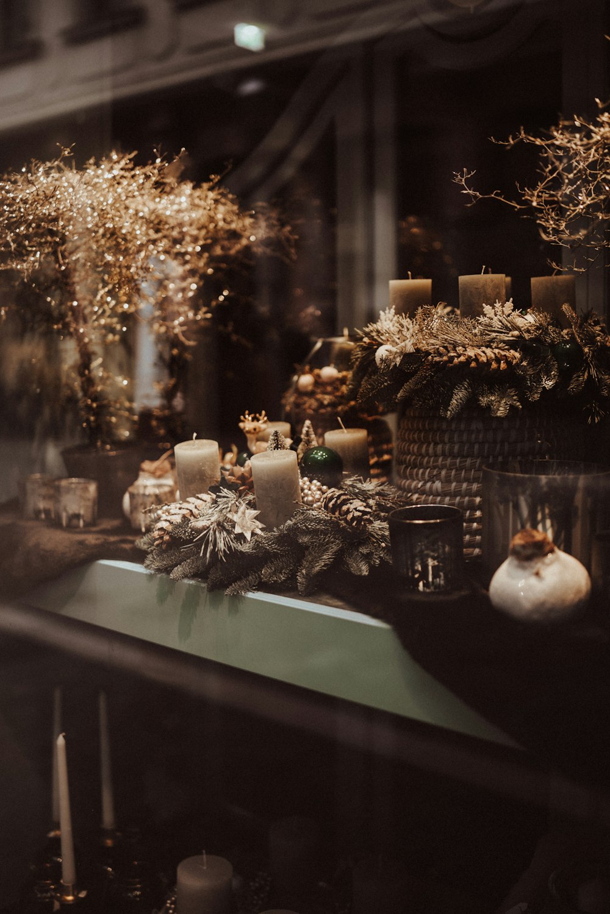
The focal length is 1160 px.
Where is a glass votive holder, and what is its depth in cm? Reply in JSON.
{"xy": [428, 546], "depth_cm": 145.9}
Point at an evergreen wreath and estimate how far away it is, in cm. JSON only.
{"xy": [276, 552], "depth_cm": 162.5}
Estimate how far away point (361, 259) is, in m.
2.03
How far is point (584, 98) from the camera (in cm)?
170.2
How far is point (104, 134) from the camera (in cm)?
212.5
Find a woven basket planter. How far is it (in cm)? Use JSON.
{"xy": [465, 454], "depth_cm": 161.3}
